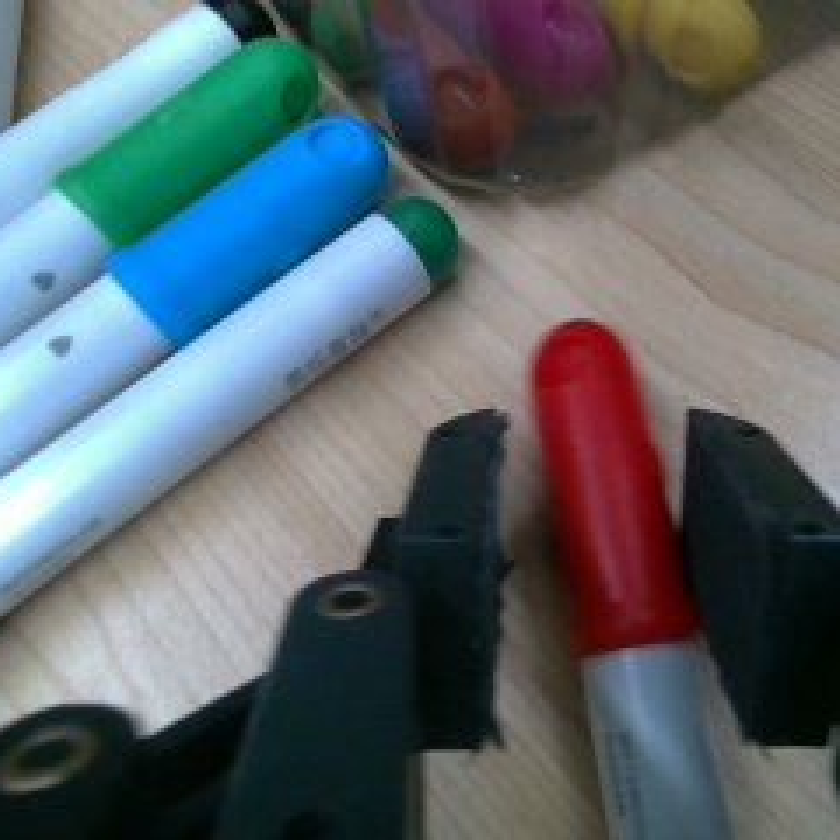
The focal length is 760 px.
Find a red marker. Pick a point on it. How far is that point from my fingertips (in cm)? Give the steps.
Where the fingertips would meet: pixel (587, 465), depth ≈ 11.2 cm
Red marker: pixel (614, 526), depth ≈ 8.8 cm
Forward = object depth − fingertip depth = 8.8 − 11.2 = -2.4 cm
Right of the fingertips ≈ 0.1 cm
Down from the fingertips ≈ 0.6 cm
Distance = √(forward² + right² + down²) = √((-2.4)² + 0.1² + 0.6²) = 2.5 cm
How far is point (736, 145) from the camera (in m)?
0.140
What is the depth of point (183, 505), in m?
0.114
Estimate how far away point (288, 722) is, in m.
0.053
